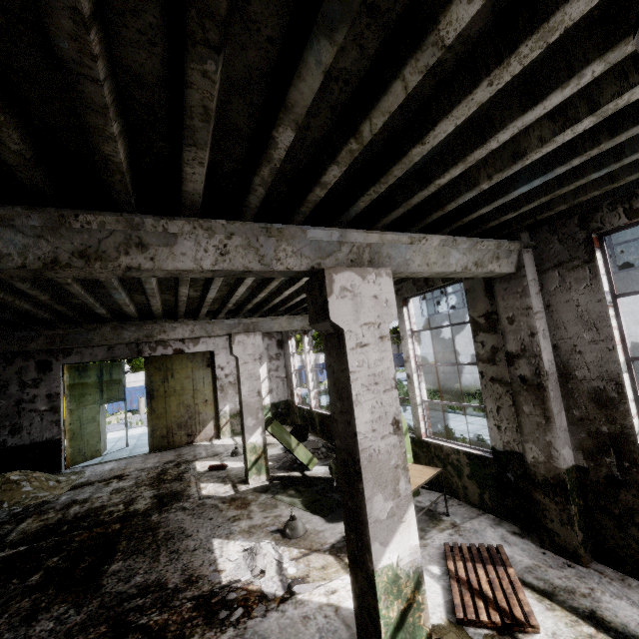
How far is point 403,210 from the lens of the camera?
11.3 ft

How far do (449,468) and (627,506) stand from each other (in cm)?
284

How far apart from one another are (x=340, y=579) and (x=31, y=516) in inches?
323

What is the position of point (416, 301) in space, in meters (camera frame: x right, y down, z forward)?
(6.49, -1.23, 21.30)

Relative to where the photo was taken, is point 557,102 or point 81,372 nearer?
point 557,102

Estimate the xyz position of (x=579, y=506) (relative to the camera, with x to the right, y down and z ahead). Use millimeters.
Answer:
(3447, 2481, 4234)

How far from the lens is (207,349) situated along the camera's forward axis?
14.2 m

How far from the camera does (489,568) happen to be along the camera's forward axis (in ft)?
13.5

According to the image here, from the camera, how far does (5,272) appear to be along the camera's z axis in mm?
2379

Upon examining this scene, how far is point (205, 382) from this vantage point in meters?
14.2

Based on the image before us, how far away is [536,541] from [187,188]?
253 inches

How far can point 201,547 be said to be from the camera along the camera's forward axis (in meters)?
5.58

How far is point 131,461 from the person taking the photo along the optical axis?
39.1ft

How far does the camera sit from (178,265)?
2775 mm

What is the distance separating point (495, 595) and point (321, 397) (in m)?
21.3

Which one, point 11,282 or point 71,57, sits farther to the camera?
point 11,282

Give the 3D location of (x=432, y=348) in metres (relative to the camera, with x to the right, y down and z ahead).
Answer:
(7.17, 1.86, 20.22)

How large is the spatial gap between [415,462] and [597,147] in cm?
657

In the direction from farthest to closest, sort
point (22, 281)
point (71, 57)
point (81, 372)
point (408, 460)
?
point (81, 372) → point (408, 460) → point (22, 281) → point (71, 57)

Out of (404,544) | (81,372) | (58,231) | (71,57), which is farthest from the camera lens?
(81,372)

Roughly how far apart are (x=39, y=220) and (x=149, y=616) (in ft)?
16.1

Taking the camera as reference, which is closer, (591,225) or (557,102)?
(557,102)

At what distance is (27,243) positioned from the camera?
2.33 metres
